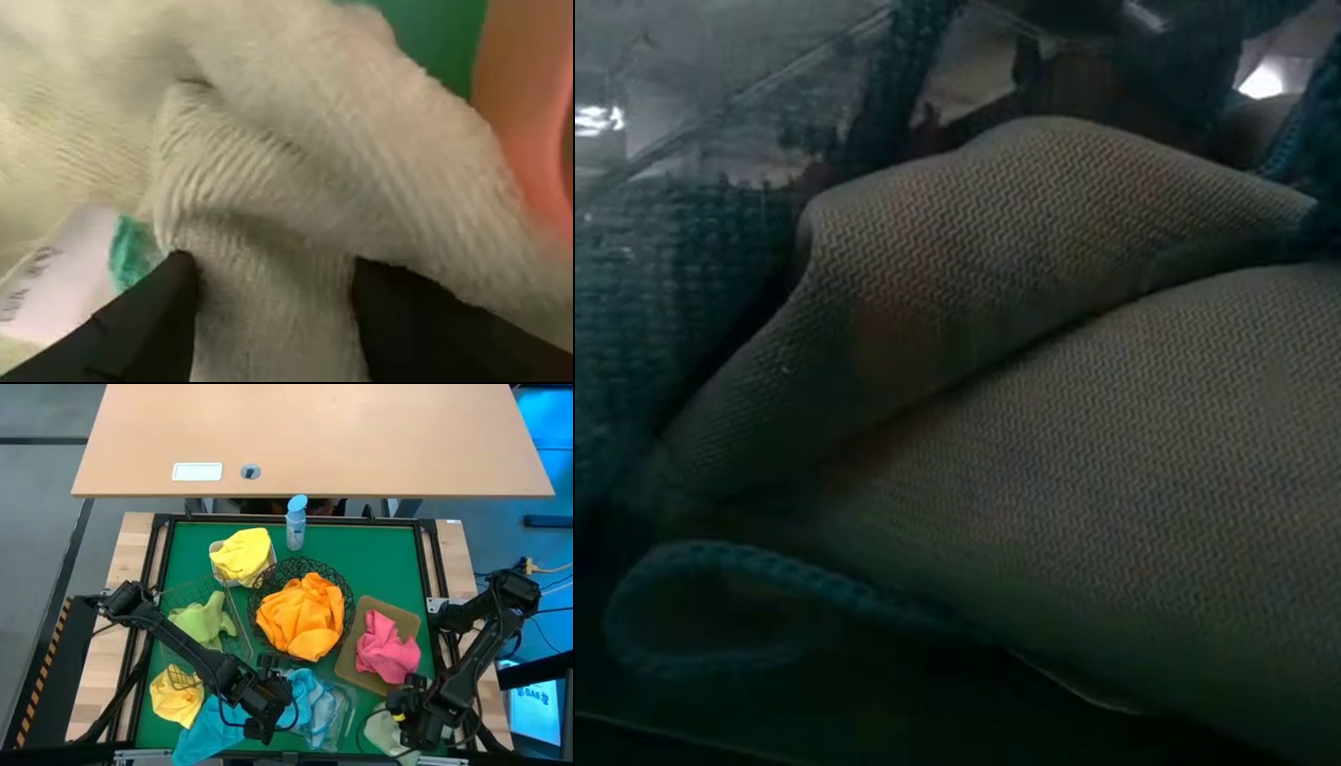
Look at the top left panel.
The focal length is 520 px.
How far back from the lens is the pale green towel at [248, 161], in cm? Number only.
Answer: 9.7
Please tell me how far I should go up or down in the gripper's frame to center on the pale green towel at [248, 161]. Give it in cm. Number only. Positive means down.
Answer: -2.7
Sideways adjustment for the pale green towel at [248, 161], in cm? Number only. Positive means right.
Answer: -0.7
